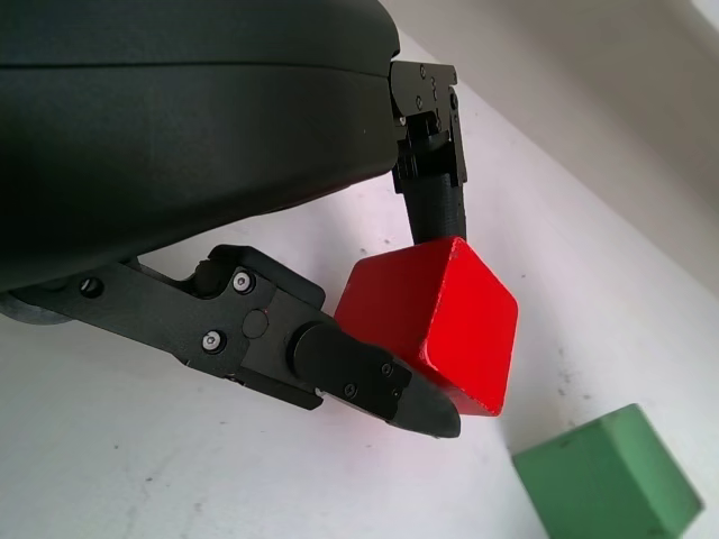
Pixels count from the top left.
Q1. From this vantage point, how far off is point 75,373?
a) 21.6 cm
b) 11.7 cm
A1. b

Q2. How far does the camera sit from point 75,350?
a) 23.3 cm
b) 11.8 cm
c) 46.0 cm
d) 90.8 cm
A2. b

Q3. Next, the distance between point 285,412 and point 75,350.
a) 10.2 cm
b) 6.7 cm
A3. b

